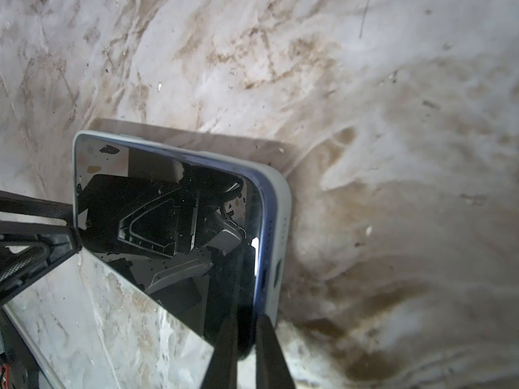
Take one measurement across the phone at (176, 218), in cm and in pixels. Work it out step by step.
Real size: about 7.5 cm
Opposite edges: (159, 305), (191, 150)
Apparent size = sqrt((191 - 159)^2 + (305 - 150)^2) = 158 px
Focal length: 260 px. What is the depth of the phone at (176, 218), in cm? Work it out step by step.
Distance = focal length * real size / apparent size = 260 * 7.5 / 158 = 12.3 cm
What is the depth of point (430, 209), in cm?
7.4
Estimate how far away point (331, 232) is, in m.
0.091
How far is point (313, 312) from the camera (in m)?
0.097
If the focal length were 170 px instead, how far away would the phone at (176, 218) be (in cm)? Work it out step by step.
Distance = focal length * real size / apparent size = 170 * 7.5 / 158 = 8.1 cm
